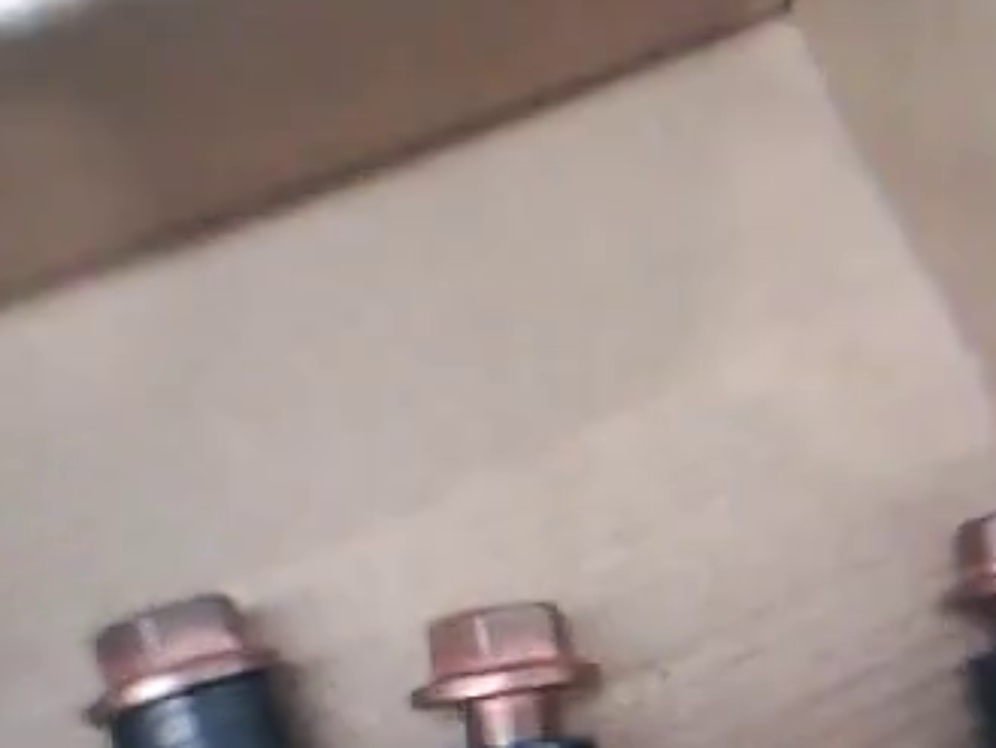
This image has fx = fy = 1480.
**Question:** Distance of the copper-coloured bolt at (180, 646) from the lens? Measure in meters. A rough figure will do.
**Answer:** 0.14

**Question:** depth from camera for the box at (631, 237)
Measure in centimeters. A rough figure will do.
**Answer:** 17

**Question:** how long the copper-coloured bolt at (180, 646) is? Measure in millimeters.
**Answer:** 15

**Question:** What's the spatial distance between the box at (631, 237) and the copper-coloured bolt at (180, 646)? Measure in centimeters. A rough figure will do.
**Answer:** 7

